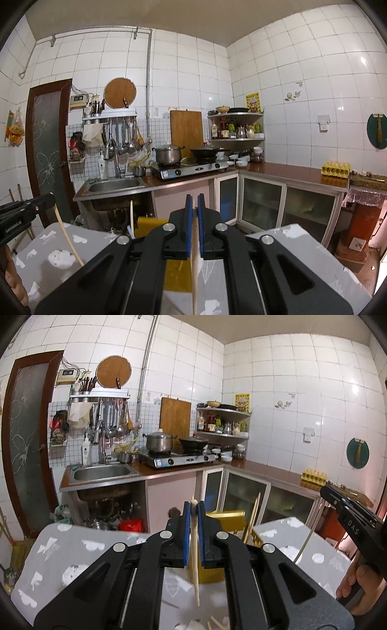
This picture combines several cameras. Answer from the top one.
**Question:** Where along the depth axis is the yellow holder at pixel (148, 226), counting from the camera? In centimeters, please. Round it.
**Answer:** 30

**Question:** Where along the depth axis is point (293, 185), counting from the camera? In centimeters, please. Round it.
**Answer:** 98

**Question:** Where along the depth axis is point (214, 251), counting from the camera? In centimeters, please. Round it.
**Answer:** 7

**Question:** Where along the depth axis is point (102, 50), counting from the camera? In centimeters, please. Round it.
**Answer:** 117

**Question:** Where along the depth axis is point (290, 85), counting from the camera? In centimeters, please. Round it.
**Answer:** 133

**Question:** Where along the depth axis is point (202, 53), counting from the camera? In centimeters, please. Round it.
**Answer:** 185

